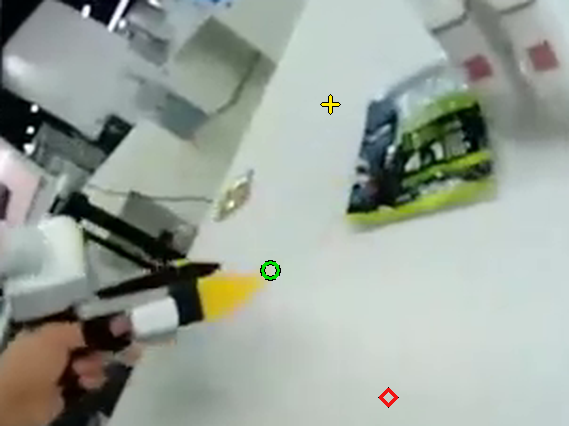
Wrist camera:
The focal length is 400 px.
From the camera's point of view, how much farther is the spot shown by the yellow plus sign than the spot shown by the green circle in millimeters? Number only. 88
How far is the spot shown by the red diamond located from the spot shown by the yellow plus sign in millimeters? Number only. 320
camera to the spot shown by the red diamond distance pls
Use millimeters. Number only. 187
